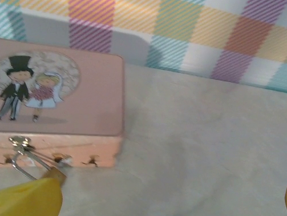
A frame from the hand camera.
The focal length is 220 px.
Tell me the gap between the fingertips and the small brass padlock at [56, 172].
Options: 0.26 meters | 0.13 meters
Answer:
0.26 meters
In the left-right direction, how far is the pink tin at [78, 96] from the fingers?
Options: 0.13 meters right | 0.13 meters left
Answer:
0.13 meters left
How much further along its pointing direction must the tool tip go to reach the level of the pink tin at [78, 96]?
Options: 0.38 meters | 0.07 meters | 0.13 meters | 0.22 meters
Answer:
0.22 meters
